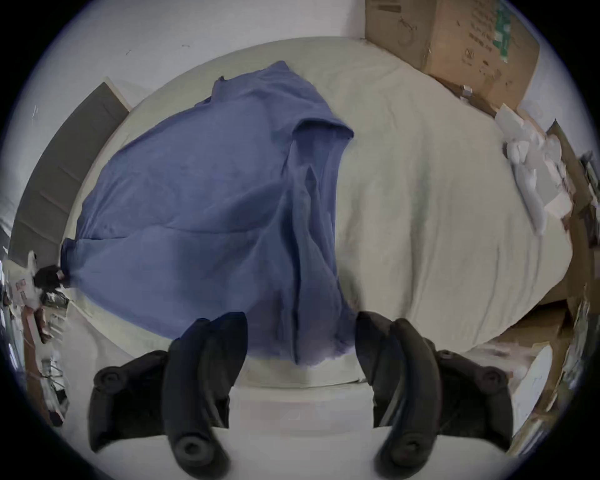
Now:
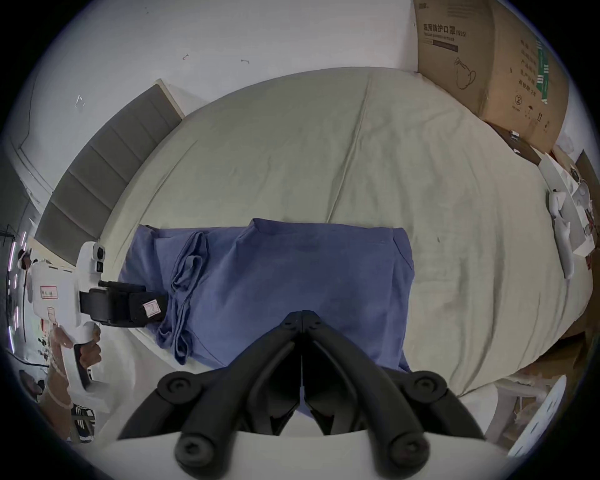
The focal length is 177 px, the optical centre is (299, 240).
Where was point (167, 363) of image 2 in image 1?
[111, 337]
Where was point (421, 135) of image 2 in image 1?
[335, 84]
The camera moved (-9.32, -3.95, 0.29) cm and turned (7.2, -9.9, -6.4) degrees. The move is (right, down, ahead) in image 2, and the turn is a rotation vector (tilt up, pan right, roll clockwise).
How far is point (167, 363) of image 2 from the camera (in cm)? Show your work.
Same point in image 1: (111, 337)
Lens distortion: too large to triangulate
Depth by eye ≈ 16.7 cm
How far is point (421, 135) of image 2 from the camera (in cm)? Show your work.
Same point in image 1: (335, 84)
Lens distortion: too large to triangulate
Depth by eye ≈ 24.0 cm
